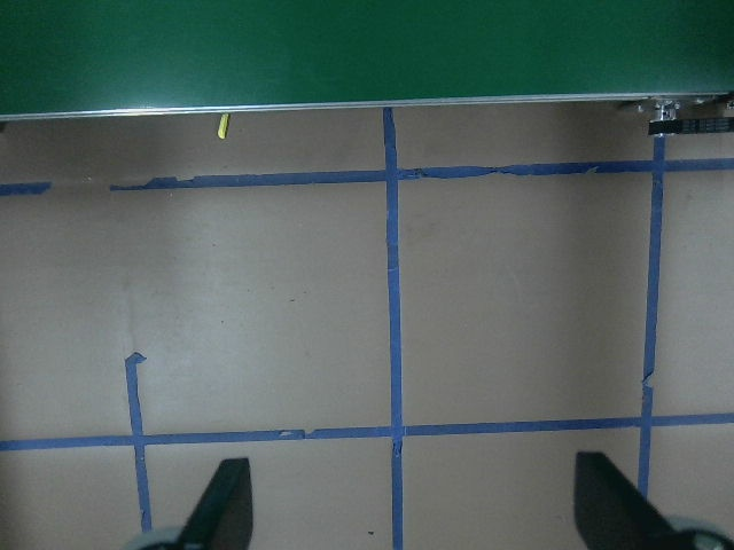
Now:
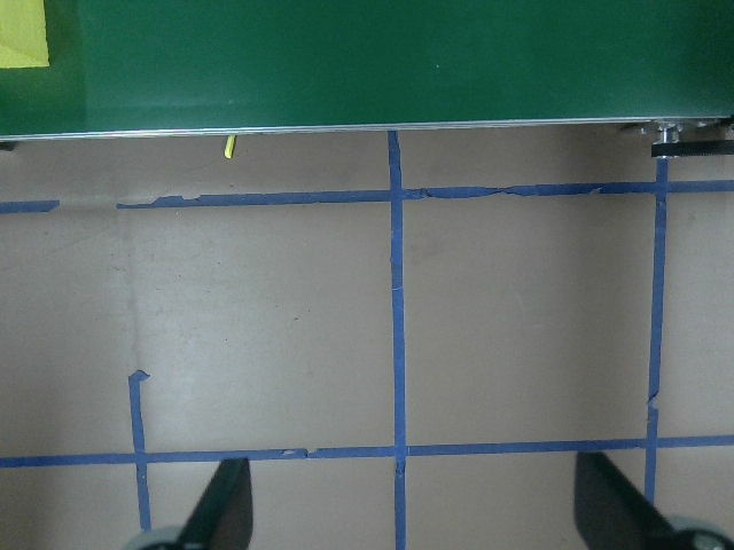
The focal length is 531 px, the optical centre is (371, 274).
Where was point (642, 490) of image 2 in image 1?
[637, 472]
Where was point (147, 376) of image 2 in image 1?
[143, 358]
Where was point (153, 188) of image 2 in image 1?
[146, 169]
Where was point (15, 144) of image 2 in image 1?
[5, 125]
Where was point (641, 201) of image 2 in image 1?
[638, 180]
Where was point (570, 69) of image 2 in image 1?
[568, 45]
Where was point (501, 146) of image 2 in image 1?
[498, 124]
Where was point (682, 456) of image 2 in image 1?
[677, 434]
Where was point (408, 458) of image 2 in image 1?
[405, 438]
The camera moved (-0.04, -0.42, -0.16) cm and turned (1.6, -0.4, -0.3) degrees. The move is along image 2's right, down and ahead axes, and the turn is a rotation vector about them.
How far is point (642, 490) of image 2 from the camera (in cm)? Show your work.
Same point in image 1: (637, 472)
Lens distortion: small
Corrected for the turn = (637, 472) rotated by (-1.6, 0.4, 0.3) degrees = (644, 491)
Disparity in x = 644 - 642 = 2 px, too small to triangulate
Estimated depth: about 51.3 cm
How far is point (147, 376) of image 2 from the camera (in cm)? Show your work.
Same point in image 1: (143, 358)
Lens distortion: small
Corrected for the turn = (143, 358) rotated by (-1.6, 0.4, 0.3) degrees = (146, 372)
Disparity in y = 372 - 376 = -4 px, too small to triangulate
Estimated depth: about 49.6 cm
